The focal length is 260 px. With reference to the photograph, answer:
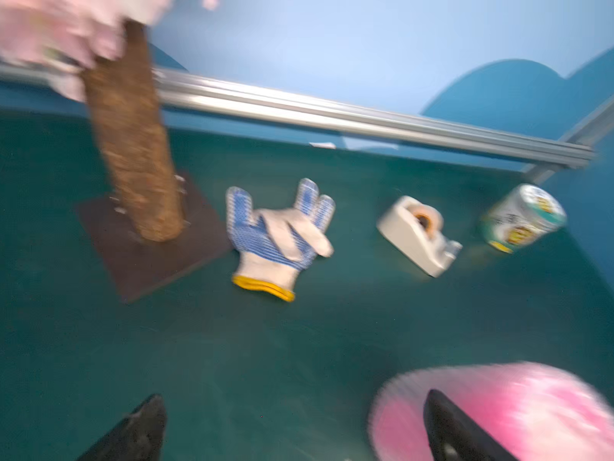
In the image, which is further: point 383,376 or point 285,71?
point 285,71

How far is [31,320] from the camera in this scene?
9.26 inches

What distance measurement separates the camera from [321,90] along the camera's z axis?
1.452ft

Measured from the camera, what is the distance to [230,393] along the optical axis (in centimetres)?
24.7

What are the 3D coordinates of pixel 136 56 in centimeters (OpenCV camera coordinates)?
(-11.1, -10.6, 16.6)

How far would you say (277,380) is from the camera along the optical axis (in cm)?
26.4

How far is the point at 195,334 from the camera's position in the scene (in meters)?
0.265

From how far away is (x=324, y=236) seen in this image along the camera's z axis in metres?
0.359

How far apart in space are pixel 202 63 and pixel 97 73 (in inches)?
10.25

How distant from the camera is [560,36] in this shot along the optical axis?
1.478 ft

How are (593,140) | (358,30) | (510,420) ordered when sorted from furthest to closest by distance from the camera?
(593,140), (358,30), (510,420)

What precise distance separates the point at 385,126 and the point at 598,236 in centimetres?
48.6

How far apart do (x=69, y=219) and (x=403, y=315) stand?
1.401 feet

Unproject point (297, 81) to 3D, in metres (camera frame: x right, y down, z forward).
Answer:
(-0.016, -0.225, 0.424)

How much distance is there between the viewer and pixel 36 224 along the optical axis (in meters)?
0.279

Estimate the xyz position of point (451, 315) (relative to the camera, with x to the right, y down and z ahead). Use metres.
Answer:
(0.200, 0.112, 0.365)

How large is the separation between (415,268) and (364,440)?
0.223m

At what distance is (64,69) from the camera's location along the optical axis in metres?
0.139

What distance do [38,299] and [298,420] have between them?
28.5 centimetres

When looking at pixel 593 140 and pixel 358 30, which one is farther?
pixel 593 140

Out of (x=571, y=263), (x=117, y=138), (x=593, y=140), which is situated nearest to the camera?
(x=117, y=138)

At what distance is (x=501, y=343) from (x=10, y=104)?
0.758 meters
